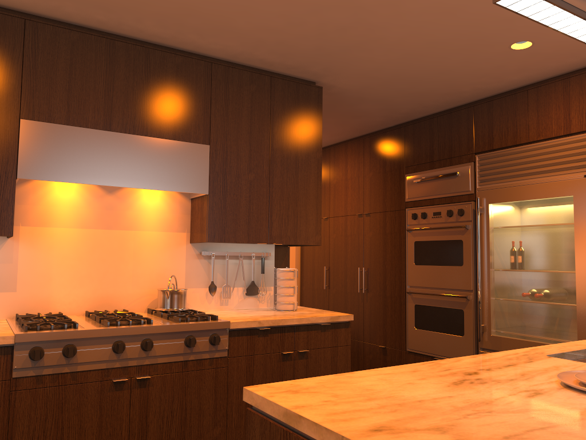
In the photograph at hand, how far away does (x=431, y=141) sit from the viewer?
4521 millimetres

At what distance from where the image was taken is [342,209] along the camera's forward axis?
556 cm

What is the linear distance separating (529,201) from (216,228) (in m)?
2.27

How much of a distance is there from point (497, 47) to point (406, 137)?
1.68 m

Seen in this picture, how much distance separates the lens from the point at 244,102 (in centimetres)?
341

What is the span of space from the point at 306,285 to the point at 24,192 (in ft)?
12.1

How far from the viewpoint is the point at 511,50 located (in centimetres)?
317

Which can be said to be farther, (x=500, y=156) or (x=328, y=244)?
(x=328, y=244)

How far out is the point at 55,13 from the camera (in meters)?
2.77

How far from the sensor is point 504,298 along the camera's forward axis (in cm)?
383

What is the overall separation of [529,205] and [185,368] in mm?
2648

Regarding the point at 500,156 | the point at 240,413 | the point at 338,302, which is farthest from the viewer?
the point at 338,302

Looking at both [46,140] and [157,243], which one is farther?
[157,243]

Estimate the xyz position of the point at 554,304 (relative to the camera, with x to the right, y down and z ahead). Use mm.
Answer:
(1802, 582, 3500)

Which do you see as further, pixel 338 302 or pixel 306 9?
pixel 338 302

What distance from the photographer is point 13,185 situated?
2.65 meters

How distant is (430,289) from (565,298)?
1.20 m

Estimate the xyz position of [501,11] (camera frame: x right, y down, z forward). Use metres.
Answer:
(1.10, -1.10, 2.68)

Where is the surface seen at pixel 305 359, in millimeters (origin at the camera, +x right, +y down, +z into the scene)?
(76, 865, 3149)

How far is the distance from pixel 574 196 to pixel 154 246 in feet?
9.22

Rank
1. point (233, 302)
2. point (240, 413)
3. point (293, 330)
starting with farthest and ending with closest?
1. point (233, 302)
2. point (293, 330)
3. point (240, 413)

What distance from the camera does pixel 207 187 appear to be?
3.23 meters

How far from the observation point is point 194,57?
10.6 ft
